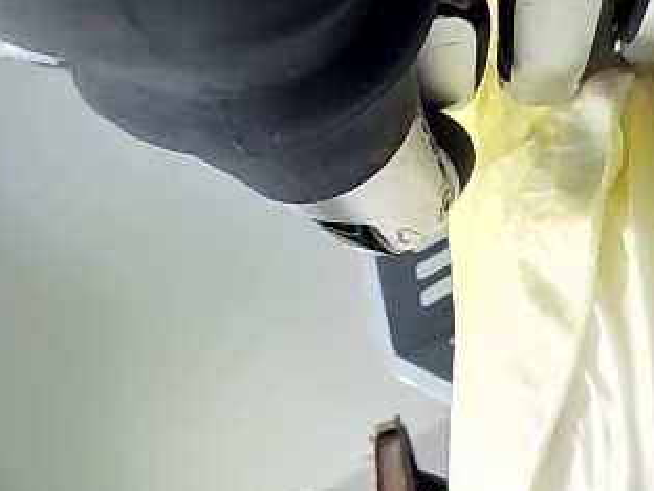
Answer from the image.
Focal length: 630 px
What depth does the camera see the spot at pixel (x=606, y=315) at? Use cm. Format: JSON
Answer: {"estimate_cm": 9.2}
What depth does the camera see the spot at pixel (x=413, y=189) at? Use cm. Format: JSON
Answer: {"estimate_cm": 9.6}
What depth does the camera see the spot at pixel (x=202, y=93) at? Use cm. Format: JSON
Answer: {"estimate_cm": 6.7}
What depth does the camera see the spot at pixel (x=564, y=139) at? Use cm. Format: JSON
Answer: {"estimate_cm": 9.6}
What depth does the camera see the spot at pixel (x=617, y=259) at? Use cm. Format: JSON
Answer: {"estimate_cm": 9.0}
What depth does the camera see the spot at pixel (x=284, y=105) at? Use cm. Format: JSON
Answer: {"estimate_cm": 6.8}
